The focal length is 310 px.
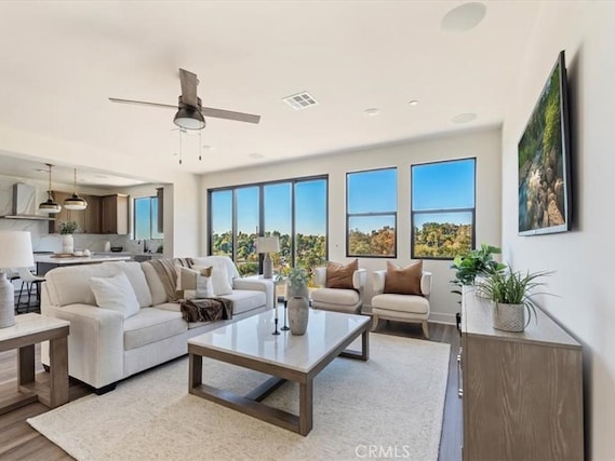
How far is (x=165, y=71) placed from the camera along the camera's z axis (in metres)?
2.72

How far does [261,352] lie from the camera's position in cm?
220

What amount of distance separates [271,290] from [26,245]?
284 centimetres

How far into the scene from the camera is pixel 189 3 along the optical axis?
1951 mm

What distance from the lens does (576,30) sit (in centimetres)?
145

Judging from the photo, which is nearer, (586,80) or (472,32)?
(586,80)

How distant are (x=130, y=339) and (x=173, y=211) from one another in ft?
14.3

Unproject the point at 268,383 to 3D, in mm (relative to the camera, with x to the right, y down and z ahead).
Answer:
(-326, 1274, 2562)

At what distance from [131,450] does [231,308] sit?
6.16 feet

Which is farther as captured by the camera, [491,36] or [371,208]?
[371,208]

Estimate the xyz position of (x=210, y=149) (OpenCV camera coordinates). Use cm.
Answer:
(-166, -138, 522)

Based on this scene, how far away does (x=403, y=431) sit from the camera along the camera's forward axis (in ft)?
6.59

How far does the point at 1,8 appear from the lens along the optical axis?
6.39ft

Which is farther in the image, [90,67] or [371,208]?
[371,208]

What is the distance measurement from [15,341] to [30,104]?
2724 mm

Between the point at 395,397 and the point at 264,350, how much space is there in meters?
1.09

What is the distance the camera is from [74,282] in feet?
9.24

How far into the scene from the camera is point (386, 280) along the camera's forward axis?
4.42 meters

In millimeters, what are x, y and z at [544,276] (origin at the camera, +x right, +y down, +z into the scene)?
(1432, 282, 1917)

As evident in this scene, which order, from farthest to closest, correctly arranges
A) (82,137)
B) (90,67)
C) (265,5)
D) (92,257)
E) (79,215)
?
(79,215) → (92,257) → (82,137) → (90,67) → (265,5)

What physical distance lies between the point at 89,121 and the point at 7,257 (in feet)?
8.26

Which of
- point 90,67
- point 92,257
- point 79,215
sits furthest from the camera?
point 79,215

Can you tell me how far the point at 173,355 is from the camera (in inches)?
116
